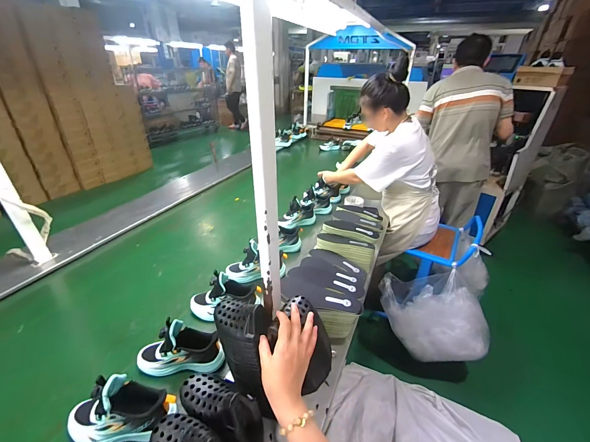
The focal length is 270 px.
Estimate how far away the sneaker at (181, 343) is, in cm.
64.1
